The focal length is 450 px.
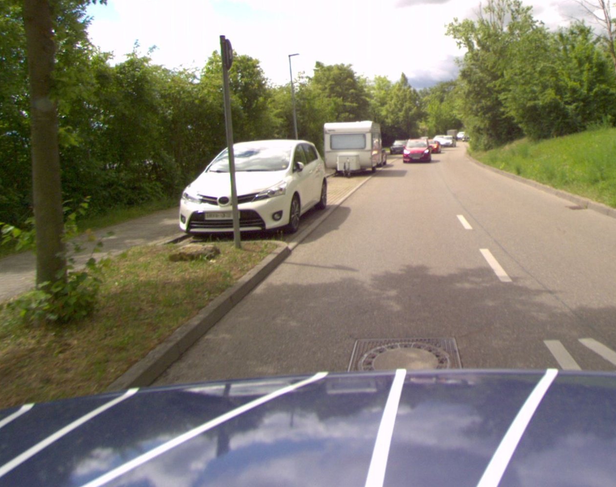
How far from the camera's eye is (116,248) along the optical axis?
8.34 metres

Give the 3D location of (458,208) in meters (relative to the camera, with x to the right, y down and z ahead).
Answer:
(3.73, -0.79, 10.61)

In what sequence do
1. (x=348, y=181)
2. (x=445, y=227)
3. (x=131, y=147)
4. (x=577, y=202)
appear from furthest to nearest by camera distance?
(x=348, y=181) > (x=131, y=147) > (x=577, y=202) > (x=445, y=227)

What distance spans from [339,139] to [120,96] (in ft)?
34.3

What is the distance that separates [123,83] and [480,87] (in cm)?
2458

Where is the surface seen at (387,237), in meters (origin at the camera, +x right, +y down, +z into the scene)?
(1.45, -0.10, 7.92)

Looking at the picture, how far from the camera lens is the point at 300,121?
969 inches

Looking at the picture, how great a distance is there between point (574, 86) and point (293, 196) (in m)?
17.8

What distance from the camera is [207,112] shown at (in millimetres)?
14805

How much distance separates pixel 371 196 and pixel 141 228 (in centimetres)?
631

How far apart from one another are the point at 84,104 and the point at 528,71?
66.2 ft

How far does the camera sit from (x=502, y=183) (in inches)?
603

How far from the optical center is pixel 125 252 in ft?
26.2

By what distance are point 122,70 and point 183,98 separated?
109 inches

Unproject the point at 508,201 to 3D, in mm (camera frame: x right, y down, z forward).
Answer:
(5427, -1048, 11305)

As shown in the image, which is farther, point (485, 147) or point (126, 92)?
point (485, 147)

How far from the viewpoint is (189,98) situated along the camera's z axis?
44.7 ft

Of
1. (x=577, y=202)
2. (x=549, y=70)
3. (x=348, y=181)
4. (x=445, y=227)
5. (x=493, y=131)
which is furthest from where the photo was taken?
(x=493, y=131)

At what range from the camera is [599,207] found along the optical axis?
837 cm

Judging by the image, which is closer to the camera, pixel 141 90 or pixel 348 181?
pixel 141 90

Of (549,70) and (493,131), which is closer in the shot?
(549,70)

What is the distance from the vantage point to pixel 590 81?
718 inches

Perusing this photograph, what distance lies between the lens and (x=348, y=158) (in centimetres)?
1930
